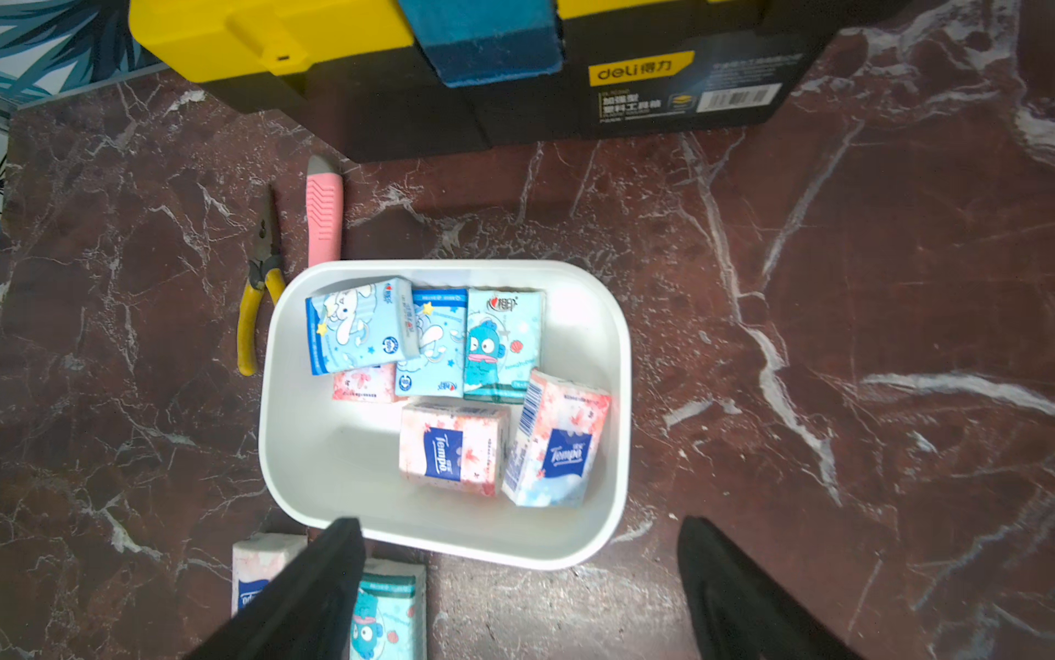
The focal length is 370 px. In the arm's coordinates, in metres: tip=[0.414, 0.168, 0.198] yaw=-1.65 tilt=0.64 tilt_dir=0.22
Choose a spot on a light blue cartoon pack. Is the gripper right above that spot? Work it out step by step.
Light blue cartoon pack: pixel (360, 322)
Spot straight below the gripper: (569, 445)
Offset right in the picture ≈ -0.137 m
Offset up in the picture ≈ 0.073 m
Picture right, in the arm's axes = (cos(yaw), sin(yaw)) = (cos(-1.65), sin(-1.65)) = (-0.079, -0.997)
Picture up, in the arm's axes = (-sin(yaw), cos(yaw)) = (0.997, -0.079)
Move = offset right × picture right + offset up × picture up = -0.137 × (-0.079, -0.997) + 0.073 × (0.997, -0.079) = (0.084, 0.131) m
New position = tip + move = (0.414, 0.168) + (0.084, 0.131) = (0.498, 0.299) m
Distance to move = √(0.084² + 0.131²) = 0.156 m
Lined up (within 0.02 m)? 0.156 ≥ 0.02, so no
